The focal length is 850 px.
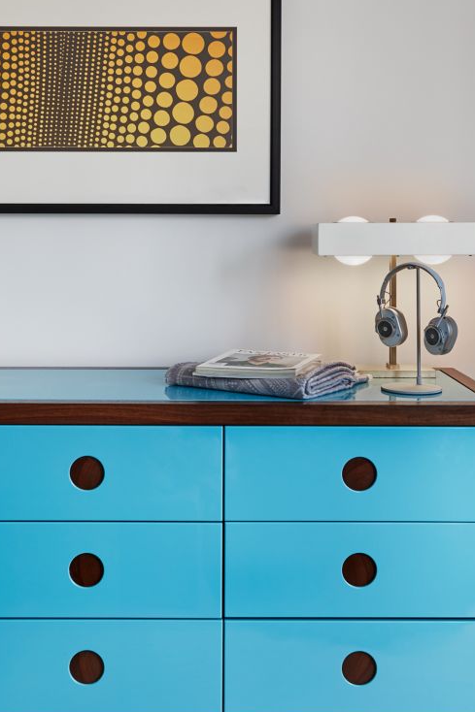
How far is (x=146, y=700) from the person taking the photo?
72.9 inches

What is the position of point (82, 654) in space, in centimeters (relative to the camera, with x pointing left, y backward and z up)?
(33, -185, -64)

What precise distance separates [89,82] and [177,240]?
18.8 inches

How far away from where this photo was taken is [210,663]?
185 centimetres

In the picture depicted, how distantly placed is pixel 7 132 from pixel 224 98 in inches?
23.1

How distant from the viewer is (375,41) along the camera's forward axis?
7.31 ft

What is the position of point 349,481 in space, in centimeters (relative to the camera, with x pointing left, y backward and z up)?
(-24, -184, -27)

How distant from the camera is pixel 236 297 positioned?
7.54 feet

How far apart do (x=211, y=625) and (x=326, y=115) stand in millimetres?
1317

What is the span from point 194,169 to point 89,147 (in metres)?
0.28

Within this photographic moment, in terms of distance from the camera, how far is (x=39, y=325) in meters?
2.29

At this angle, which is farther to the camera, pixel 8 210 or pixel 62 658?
pixel 8 210

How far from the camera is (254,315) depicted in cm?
230

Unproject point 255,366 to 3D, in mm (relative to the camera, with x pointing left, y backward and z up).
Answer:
(-42, -1929, -22)

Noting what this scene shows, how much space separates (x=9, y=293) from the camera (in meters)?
2.28

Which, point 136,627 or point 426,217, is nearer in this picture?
point 136,627

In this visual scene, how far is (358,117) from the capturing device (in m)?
2.25

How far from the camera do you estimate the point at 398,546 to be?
72.2 inches

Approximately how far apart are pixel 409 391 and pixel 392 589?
42 centimetres

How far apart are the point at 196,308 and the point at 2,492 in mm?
746
